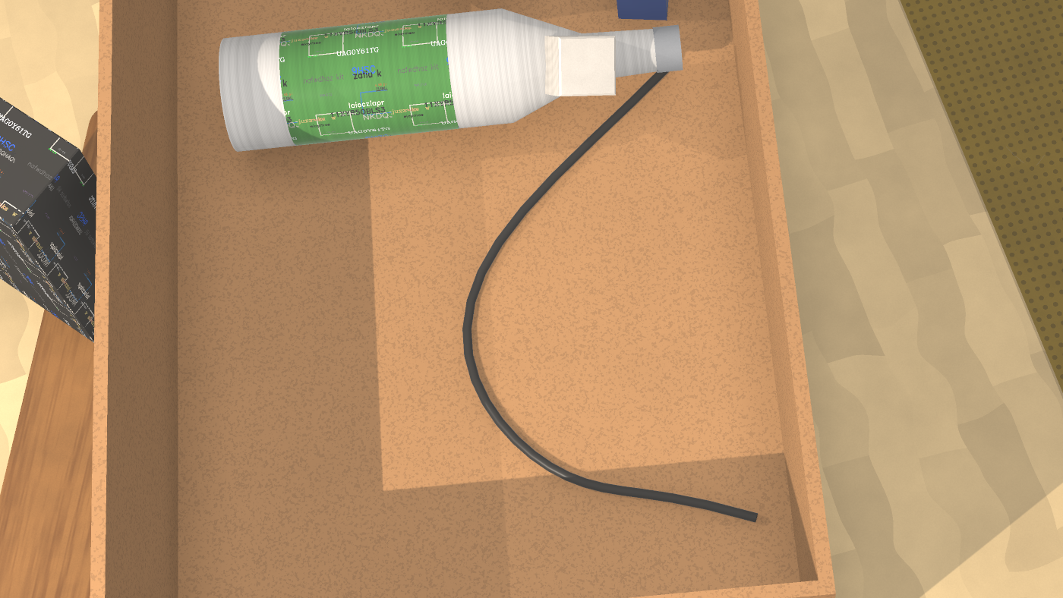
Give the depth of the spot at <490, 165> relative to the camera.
1.4 m.
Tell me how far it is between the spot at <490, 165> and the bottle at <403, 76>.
0.1 m.
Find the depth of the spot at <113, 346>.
1.2 m.
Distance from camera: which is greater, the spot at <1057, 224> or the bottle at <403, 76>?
The spot at <1057, 224>.
